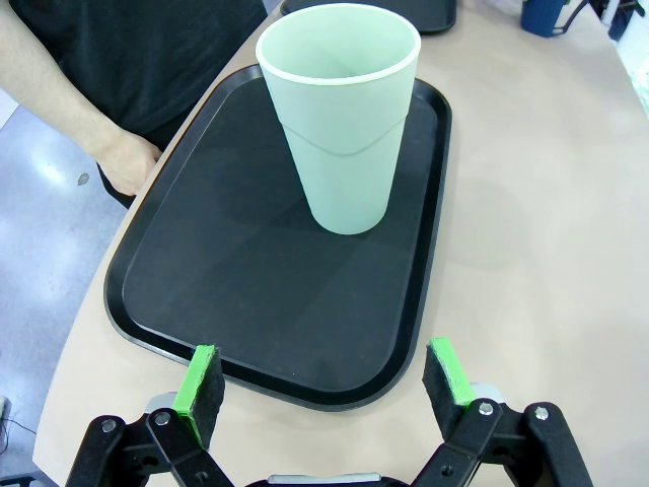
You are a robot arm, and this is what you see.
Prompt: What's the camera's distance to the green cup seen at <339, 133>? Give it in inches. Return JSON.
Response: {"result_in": 7.3}

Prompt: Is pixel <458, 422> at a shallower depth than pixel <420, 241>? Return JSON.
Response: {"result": true}

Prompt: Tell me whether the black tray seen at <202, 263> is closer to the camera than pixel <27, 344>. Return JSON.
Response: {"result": true}

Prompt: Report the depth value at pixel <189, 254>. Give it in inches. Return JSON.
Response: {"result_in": 11.9}

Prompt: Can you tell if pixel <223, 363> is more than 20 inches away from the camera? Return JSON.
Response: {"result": false}

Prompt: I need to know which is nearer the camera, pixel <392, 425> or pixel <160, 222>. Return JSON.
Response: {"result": "pixel <392, 425>"}

